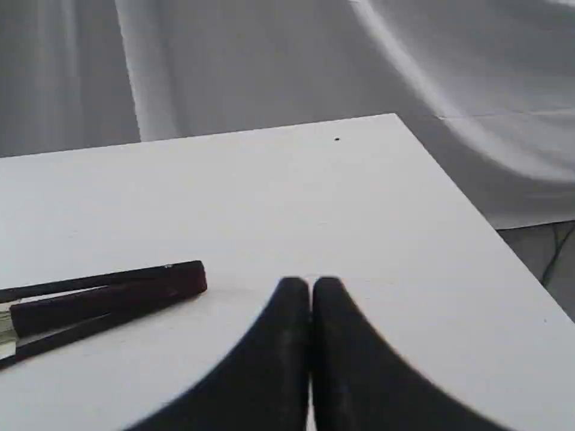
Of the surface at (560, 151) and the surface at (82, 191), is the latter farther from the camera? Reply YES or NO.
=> NO
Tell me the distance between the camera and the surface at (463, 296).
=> 404mm
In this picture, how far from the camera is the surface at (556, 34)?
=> 1177mm
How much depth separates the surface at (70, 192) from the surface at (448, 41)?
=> 543mm
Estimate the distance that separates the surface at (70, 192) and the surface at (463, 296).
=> 407mm
